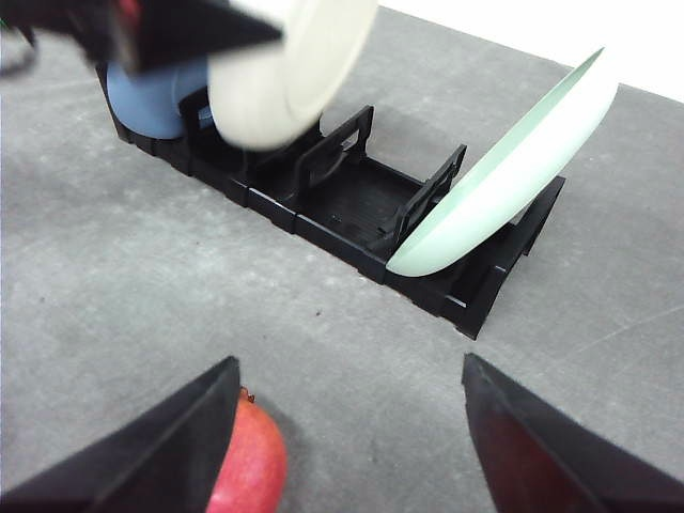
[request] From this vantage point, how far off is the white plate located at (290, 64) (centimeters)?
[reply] 28.0 centimeters
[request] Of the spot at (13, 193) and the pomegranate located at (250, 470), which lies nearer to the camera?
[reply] The pomegranate located at (250, 470)
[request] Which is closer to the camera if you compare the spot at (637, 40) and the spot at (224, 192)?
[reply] The spot at (224, 192)
